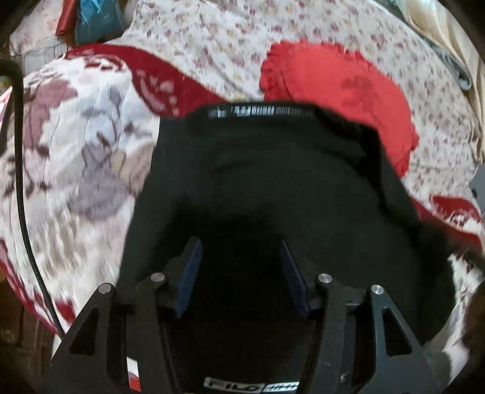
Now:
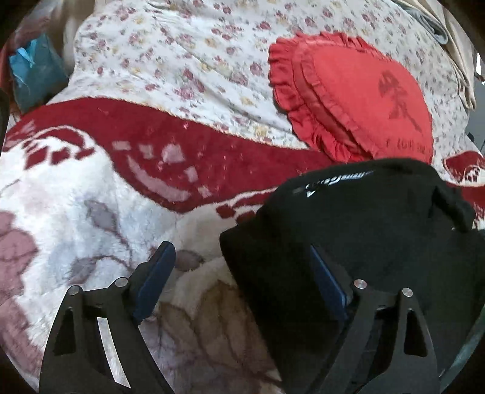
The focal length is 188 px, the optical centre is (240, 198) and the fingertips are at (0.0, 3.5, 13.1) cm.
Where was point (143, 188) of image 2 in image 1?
[142, 95]
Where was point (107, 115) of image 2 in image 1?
[140, 58]
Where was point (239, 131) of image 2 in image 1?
[223, 94]
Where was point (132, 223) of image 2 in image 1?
[127, 106]
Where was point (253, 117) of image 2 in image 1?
[237, 88]
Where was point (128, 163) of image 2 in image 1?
[140, 82]
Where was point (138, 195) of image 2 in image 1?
[137, 97]
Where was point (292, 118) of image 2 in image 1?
[265, 94]
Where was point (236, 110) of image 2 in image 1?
[228, 81]
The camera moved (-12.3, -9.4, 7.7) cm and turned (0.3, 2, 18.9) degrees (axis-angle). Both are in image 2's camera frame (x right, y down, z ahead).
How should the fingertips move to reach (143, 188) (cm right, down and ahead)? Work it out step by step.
Same point in image 1: (142, 95)
Lens distortion: too large to triangulate
Estimated depth ≈ 15.3 cm
Right of the camera ≈ -8.8 cm
Down from the camera ≈ -0.9 cm
From the fingertips = (right, down, depth) - fingertips = (-8.8, -0.9, 15.3) - (0.0, 3.5, 13.1) = (-8.8, -4.4, 2.2) cm
Between the fingers? no
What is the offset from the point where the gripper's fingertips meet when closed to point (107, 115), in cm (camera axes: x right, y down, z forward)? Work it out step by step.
Same point in image 1: (140, 58)
Lens distortion: too large to triangulate
Estimated depth ≈ 16.4 cm
Right of the camera ≈ -15.7 cm
Down from the camera ≈ -9.8 cm
From the fingertips = (right, down, depth) - fingertips = (-15.7, -9.8, 16.4) - (0.0, 3.5, 13.1) = (-15.7, -13.3, 3.3) cm
Between the fingers? no
